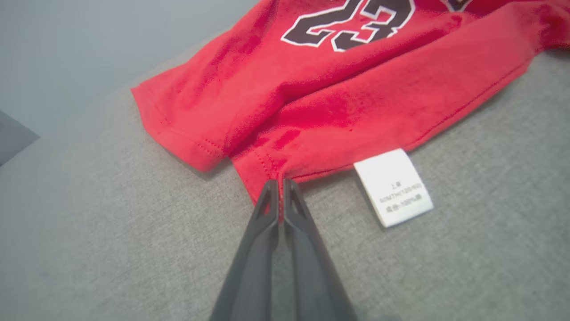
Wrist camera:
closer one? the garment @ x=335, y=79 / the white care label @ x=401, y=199 The white care label.
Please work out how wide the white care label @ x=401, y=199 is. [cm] Approx. 2.5 cm.
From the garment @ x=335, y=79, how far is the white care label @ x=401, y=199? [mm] Approx. 77 mm.
